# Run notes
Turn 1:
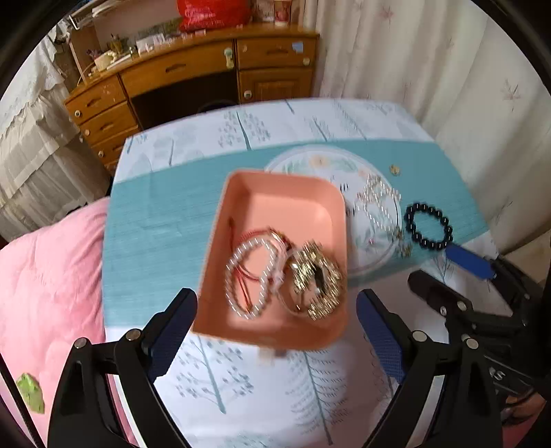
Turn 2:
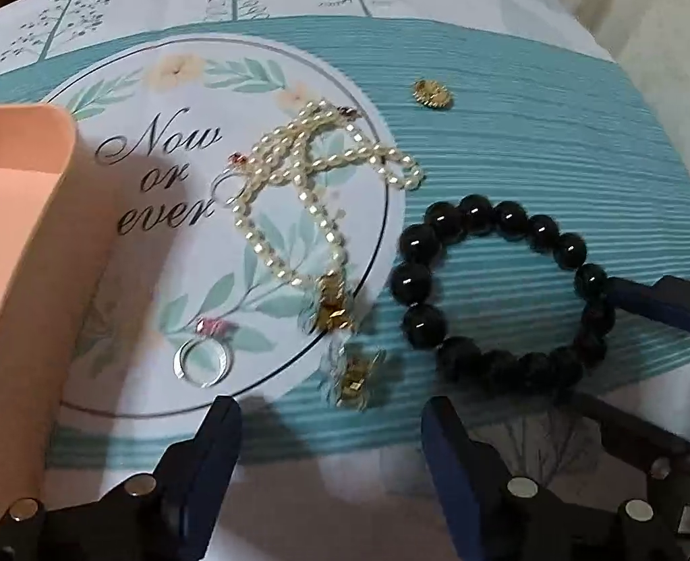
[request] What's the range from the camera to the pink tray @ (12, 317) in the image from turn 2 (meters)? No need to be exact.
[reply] 0.09 metres.
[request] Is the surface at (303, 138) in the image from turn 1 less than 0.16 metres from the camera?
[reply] No.
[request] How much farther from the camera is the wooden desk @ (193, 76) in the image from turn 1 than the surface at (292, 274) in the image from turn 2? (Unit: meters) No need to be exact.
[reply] 0.50 metres.
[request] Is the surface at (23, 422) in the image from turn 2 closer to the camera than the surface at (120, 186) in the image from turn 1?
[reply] Yes.
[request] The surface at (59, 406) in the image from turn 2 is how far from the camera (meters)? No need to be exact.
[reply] 0.11 metres.
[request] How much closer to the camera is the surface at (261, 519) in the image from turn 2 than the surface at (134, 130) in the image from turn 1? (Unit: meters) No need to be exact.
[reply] 0.66 metres.
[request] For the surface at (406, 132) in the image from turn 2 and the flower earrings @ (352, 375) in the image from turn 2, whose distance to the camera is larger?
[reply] The surface at (406, 132) in the image from turn 2.
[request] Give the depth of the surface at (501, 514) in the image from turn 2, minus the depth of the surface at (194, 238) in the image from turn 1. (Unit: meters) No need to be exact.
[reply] -0.17 metres.
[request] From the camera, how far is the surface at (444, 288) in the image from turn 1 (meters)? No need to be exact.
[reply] 0.10 metres.
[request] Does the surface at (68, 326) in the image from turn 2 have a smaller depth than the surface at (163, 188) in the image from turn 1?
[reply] Yes.
